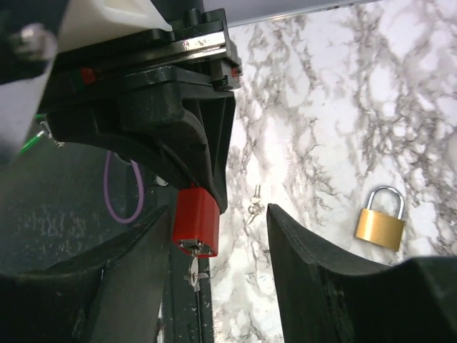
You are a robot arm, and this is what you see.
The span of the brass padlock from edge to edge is 6.8 centimetres.
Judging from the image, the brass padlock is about 10.2 centimetres long.
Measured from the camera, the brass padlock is 44.3 centimetres away.
